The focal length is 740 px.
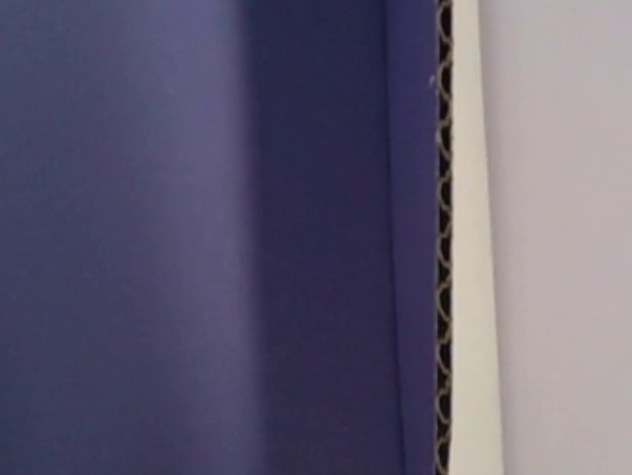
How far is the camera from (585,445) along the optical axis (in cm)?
51.7

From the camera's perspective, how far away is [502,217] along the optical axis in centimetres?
51.4

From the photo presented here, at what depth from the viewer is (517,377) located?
0.532 metres

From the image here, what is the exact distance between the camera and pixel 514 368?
53.2cm

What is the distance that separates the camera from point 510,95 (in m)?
0.494

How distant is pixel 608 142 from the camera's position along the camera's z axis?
0.466 metres

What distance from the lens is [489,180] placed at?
0.514 meters

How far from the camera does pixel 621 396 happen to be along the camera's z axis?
1.624 feet

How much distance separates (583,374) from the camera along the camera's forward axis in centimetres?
50.6
